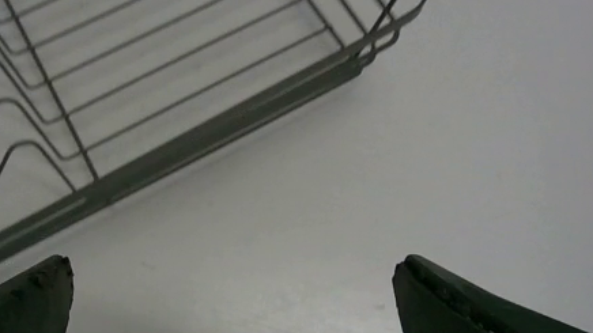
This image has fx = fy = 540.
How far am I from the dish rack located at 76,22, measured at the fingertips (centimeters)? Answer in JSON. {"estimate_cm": 31.3}
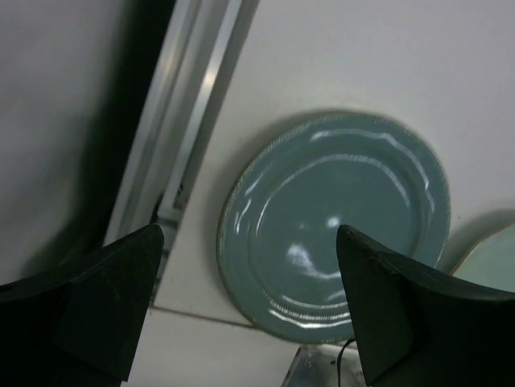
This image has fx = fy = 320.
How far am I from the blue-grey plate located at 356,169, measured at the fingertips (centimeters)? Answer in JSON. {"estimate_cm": 16.4}
